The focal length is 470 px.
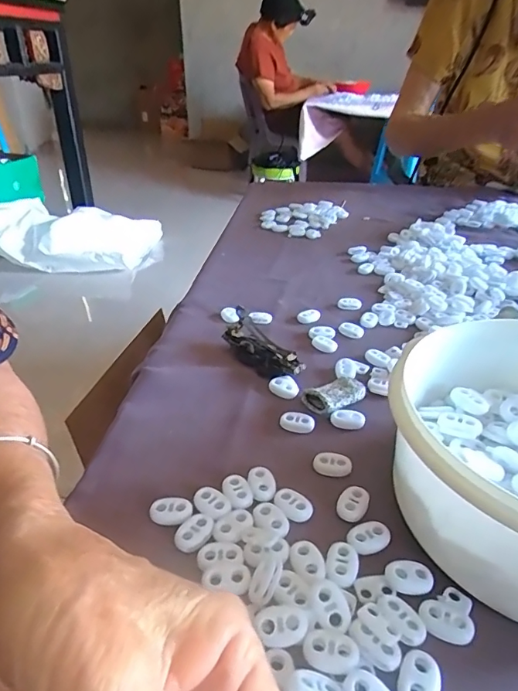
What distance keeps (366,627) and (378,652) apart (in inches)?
0.39

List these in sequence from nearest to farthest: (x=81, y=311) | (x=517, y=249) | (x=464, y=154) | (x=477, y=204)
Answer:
(x=517, y=249) → (x=477, y=204) → (x=464, y=154) → (x=81, y=311)

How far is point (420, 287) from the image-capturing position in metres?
0.469

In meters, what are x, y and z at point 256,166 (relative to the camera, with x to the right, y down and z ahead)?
(-0.014, -0.934, 2.463)

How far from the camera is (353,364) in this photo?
1.216 feet

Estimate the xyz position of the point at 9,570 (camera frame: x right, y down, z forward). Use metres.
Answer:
(-0.078, 0.070, 0.147)

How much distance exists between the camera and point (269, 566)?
22.3cm

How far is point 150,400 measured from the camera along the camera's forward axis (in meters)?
0.341

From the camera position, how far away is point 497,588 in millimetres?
199

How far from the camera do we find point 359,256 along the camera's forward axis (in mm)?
563

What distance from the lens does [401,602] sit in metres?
0.210

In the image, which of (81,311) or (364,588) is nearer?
(364,588)

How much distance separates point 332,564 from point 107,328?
1.589m

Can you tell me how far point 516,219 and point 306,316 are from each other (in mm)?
411

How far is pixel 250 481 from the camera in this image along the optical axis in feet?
0.887

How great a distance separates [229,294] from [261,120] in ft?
7.688

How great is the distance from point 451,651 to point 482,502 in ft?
0.236

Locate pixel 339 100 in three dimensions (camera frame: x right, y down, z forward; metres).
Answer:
(0.379, -1.162, 2.235)

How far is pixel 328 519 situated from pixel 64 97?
2.142m

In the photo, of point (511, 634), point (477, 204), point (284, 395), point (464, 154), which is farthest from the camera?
point (464, 154)

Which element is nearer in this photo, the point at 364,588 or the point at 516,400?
the point at 364,588

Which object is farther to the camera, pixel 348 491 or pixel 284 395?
pixel 284 395

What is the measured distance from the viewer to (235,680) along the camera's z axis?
0.141 metres
